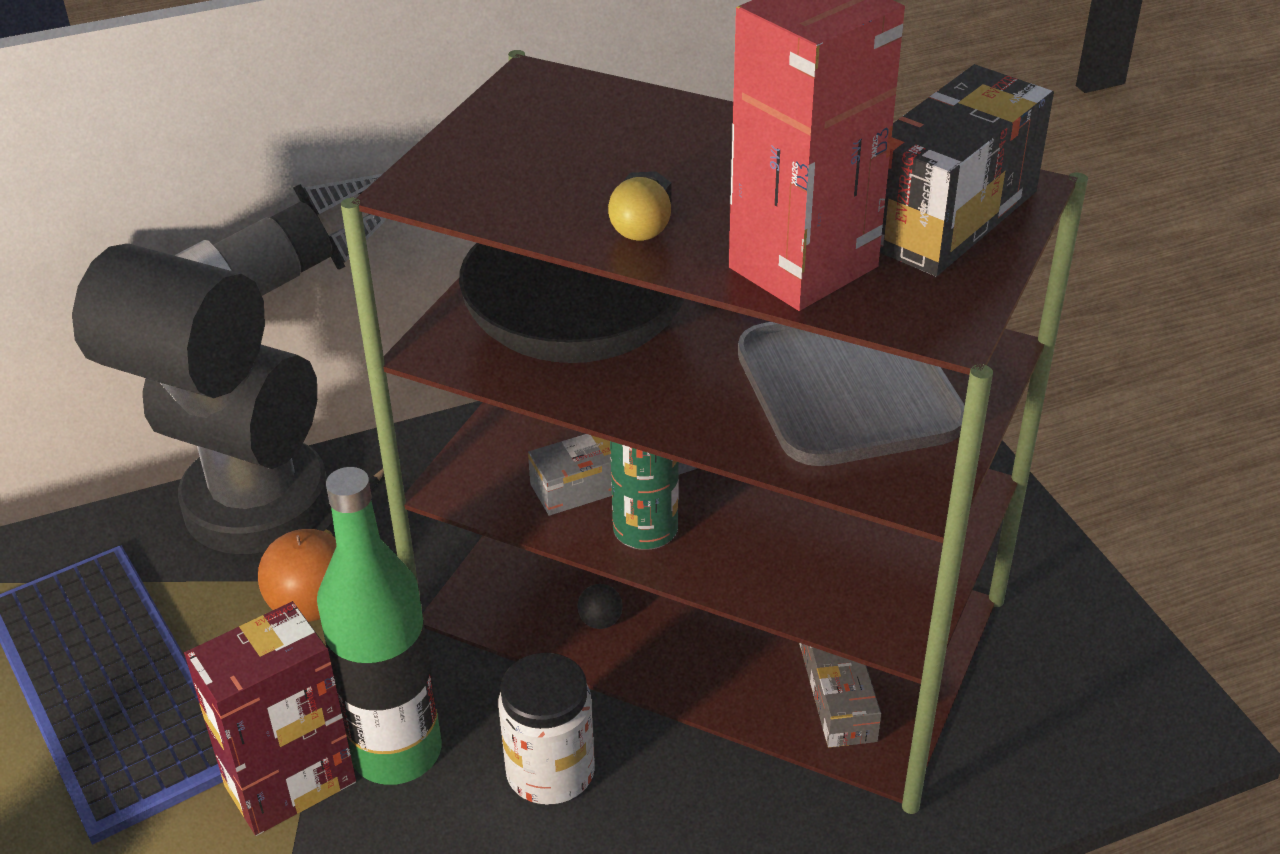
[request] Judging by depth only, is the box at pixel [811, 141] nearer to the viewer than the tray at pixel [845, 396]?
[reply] Yes
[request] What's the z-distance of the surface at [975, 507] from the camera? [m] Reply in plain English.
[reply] Somewhere near 1.31 m.
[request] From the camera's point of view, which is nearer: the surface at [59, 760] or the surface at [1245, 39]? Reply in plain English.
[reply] Looks like the surface at [59, 760].
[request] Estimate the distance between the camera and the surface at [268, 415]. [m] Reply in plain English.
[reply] Its depth is about 1.41 m.
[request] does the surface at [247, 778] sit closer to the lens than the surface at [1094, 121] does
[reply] Yes
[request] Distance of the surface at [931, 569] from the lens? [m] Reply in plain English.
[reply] I'd estimate 1.25 m.
